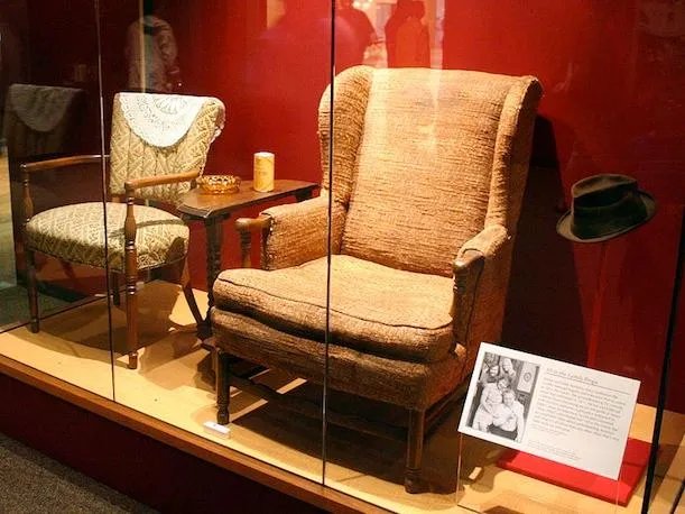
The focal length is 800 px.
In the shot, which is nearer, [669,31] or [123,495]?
[669,31]

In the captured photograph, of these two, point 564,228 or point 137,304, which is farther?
point 137,304

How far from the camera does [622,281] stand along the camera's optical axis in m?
1.79

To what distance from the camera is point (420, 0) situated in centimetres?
202

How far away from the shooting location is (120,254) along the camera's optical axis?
246 cm

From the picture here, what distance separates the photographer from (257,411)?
2219 mm

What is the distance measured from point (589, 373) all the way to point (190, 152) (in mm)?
1512

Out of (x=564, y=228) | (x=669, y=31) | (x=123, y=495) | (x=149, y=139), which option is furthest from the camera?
(x=149, y=139)

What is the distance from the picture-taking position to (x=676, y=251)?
1.60 m

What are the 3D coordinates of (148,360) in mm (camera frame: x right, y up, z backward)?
(-628, -336, -2584)

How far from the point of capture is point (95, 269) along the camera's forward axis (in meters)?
2.66

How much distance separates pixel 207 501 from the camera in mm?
2104

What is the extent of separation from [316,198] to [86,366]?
0.92 metres

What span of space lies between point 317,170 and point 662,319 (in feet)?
4.14

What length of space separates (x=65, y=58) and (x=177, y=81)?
437 mm

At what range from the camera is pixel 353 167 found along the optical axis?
2395 mm

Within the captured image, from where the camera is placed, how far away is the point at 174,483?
7.08 ft

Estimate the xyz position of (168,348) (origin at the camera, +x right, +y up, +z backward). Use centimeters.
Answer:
(-57, -30, -264)

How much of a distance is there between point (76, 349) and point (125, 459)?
0.57m

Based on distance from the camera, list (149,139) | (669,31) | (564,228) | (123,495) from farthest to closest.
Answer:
(149,139)
(123,495)
(564,228)
(669,31)

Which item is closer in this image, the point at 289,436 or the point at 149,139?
the point at 289,436

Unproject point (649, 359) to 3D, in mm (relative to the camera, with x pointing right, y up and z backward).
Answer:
(642, -214, -1668)

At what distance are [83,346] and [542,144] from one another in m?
1.65
